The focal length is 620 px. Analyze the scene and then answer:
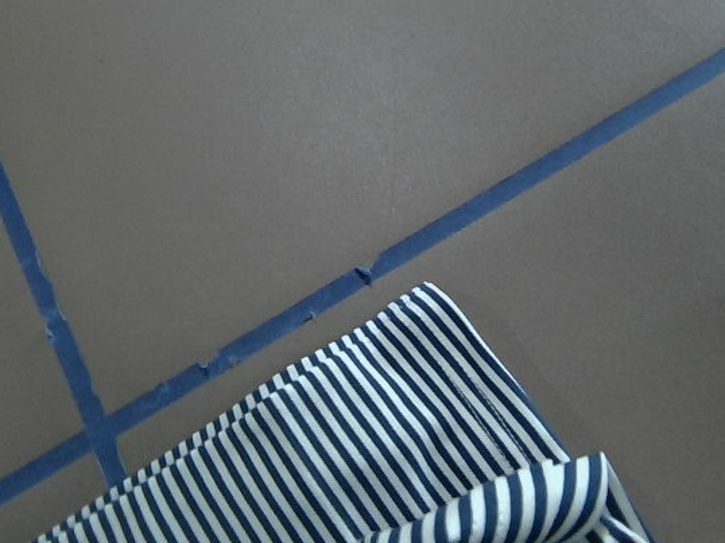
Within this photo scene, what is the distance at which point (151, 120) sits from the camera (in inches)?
12.45

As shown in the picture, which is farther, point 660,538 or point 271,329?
point 271,329

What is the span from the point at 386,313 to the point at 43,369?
150 millimetres

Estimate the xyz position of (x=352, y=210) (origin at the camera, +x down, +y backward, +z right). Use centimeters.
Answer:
(-2.8, -28.2, -0.5)

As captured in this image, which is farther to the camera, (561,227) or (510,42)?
(510,42)

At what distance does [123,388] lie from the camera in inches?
10.30

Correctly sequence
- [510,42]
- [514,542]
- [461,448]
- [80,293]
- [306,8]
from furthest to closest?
[306,8] → [510,42] → [80,293] → [461,448] → [514,542]

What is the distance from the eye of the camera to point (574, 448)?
23.2 cm

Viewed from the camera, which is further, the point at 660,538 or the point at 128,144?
the point at 128,144

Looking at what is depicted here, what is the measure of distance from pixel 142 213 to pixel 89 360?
0.07m

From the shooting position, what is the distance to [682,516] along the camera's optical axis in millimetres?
221

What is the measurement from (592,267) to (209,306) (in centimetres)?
16.3

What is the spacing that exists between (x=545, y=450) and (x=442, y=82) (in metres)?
0.18

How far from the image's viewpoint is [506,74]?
30.2cm

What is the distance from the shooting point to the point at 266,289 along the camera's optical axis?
272 millimetres

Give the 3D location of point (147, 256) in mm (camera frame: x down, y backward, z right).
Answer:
(-7, -285, -99)

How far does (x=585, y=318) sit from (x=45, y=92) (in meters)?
0.30

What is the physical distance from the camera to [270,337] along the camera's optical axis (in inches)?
10.35

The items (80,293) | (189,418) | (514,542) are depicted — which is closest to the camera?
(514,542)

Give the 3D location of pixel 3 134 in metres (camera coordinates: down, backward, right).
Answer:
(-0.072, -0.324, -0.188)

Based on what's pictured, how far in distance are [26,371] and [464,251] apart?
197mm

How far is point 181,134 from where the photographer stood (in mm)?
311

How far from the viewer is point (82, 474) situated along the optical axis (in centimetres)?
24.9
